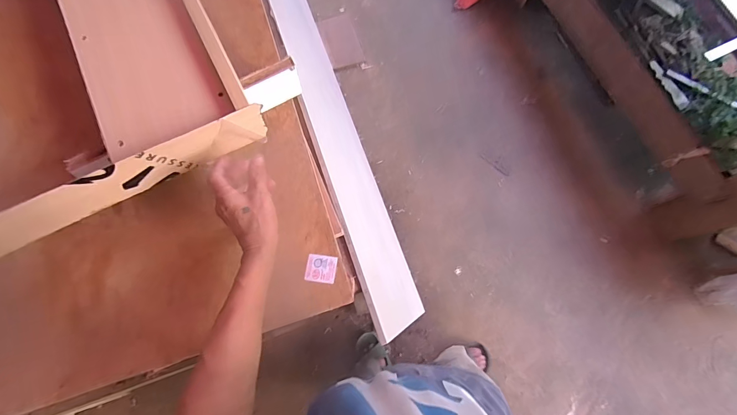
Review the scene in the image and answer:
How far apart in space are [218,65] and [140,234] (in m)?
0.291

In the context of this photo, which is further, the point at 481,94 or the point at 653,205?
the point at 481,94

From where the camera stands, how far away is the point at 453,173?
1.499 metres

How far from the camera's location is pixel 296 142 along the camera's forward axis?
24.09 inches

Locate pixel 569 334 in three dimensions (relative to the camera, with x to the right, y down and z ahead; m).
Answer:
(0.732, 0.464, 1.326)

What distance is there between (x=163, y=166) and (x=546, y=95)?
166.6 centimetres

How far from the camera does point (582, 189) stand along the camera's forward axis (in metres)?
1.534

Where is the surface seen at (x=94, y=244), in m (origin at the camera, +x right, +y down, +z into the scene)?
(-0.429, 0.058, 0.570)

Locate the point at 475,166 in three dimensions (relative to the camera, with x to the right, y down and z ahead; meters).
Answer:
(0.447, -0.172, 1.515)

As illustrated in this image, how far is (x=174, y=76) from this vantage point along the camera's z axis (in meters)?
0.538

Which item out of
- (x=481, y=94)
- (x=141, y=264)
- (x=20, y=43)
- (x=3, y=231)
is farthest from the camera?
(x=481, y=94)

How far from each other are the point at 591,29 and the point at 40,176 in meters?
1.809

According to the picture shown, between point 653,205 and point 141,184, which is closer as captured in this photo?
point 141,184

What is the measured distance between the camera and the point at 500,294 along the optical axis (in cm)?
138.3

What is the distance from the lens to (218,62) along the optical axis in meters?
0.510

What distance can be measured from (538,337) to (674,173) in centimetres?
73.7

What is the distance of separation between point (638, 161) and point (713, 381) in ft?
2.628

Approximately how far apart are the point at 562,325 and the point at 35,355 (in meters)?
1.461

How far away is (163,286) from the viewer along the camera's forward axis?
0.552 m

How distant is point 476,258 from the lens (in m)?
1.416

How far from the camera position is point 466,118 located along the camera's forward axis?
5.348 ft

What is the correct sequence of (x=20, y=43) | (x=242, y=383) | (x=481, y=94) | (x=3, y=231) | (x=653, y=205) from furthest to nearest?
(x=481, y=94)
(x=653, y=205)
(x=20, y=43)
(x=3, y=231)
(x=242, y=383)

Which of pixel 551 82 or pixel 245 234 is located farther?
pixel 551 82
